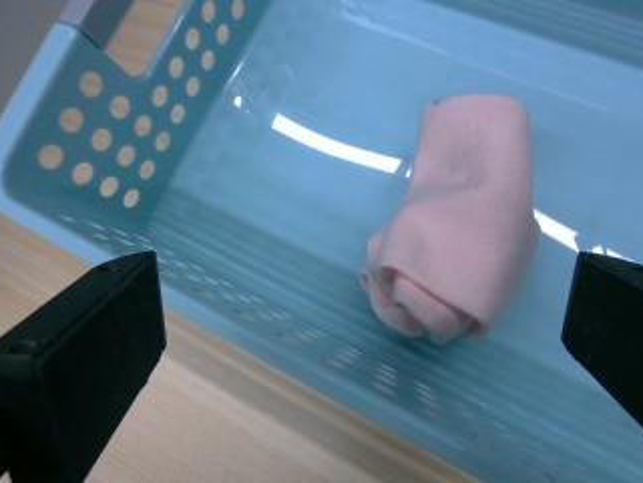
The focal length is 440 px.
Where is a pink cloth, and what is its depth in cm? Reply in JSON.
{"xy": [451, 252], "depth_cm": 13.7}
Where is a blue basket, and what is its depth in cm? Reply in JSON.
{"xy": [179, 159], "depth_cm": 22.0}
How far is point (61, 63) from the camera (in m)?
0.147
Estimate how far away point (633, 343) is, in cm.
7.4
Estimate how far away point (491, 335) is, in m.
0.186
